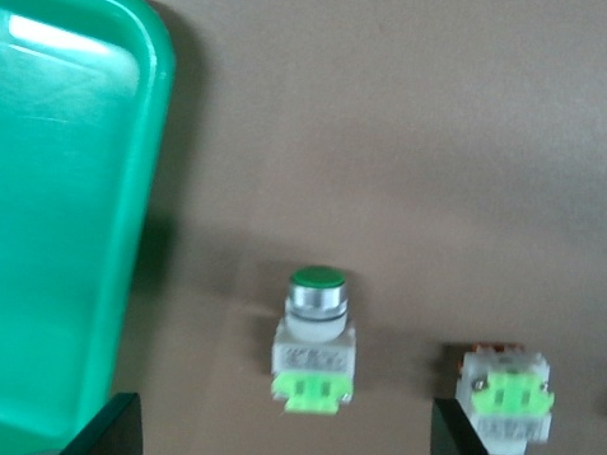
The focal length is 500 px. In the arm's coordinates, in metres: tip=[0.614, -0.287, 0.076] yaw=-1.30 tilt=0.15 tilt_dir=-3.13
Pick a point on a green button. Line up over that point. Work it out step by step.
Green button: pixel (318, 338)
Where the gripper would land: (299, 349)
Error right in the picture ≈ 0.009 m
Error up in the picture ≈ 0.005 m
Picture right, in the arm's axes = (cos(yaw), sin(yaw)) = (cos(-1.30), sin(-1.30)) = (0.267, -0.964)
Picture up, in the arm's axes = (-sin(yaw), cos(yaw)) = (0.964, 0.267)
Move = error right × picture right + error up × picture up = 0.009 × (0.267, -0.964) + 0.005 × (0.964, 0.267) = (0.007, -0.007) m
Target = tip + move = (0.614, -0.287) + (0.007, -0.007) = (0.621, -0.294) m
Distance to move = √(0.007² + (-0.007)²) = 0.010 m
Lined up to begin with (within 0.02 m)? 0.010 < 0.02, so yes
